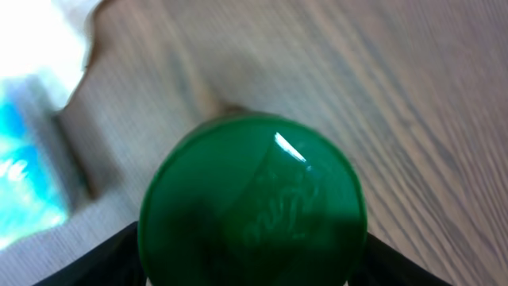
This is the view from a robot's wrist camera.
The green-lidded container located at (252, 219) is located 2.4 cm from the end effector's fingertips.
